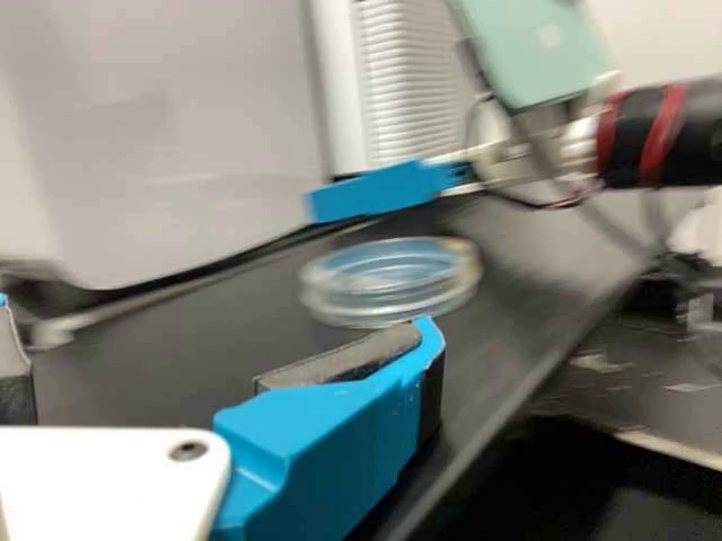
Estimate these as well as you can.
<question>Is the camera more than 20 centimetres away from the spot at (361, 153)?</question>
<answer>Yes.</answer>
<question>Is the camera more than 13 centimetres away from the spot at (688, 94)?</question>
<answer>Yes.</answer>
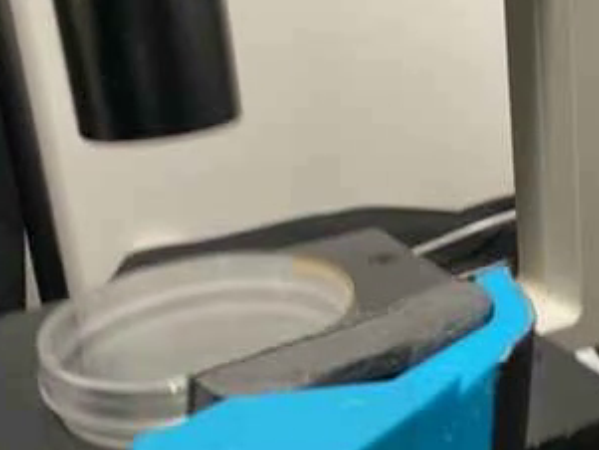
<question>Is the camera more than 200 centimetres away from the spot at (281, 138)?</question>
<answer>No.</answer>
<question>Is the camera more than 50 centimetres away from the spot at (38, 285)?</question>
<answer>Yes.</answer>
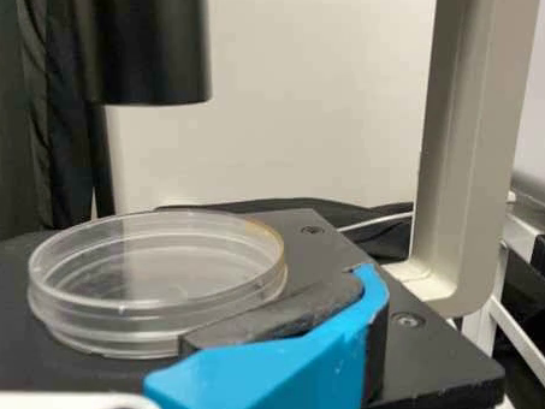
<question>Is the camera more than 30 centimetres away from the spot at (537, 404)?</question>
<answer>Yes.</answer>
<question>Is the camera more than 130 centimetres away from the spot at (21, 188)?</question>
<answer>No.</answer>
